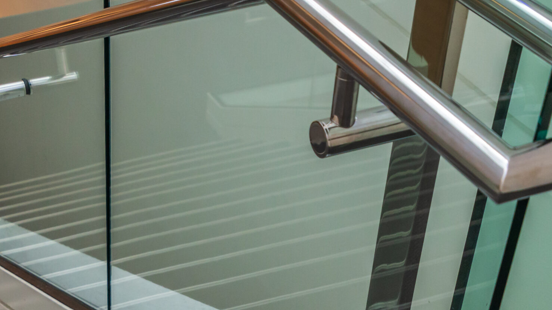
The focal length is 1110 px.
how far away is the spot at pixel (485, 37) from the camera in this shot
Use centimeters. 127.4 centimeters.
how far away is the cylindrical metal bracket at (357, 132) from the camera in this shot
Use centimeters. 125.8 centimeters.
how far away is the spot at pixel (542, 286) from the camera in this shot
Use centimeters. 148.2 centimeters.
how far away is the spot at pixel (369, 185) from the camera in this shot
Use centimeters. 142.0 centimeters.
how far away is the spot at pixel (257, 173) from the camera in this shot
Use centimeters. 154.7 centimeters.
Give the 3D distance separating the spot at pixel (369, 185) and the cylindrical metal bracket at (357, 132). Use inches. Roughly 6.9 inches.
